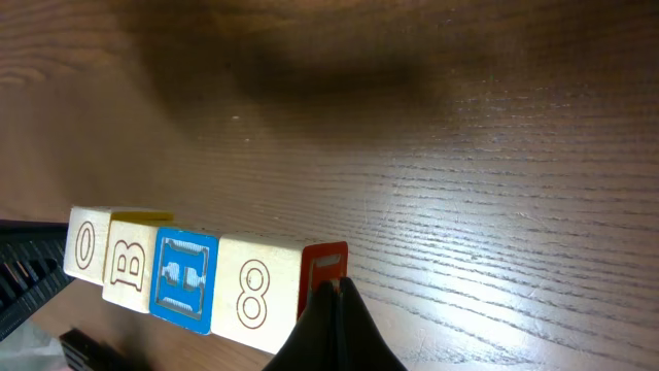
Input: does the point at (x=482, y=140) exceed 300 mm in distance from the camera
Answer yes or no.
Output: No
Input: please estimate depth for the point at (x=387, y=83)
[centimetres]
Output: Roughly 17.0 cm from the viewpoint.
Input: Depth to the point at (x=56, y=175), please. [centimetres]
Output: I'd say 42.6 cm.
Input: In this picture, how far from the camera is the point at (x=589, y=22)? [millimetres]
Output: The point at (x=589, y=22) sits about 124 mm away.
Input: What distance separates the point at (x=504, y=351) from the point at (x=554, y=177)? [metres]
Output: 0.096 m or so.
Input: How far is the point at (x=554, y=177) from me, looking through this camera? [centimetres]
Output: It's roughly 14.2 cm from the lens.
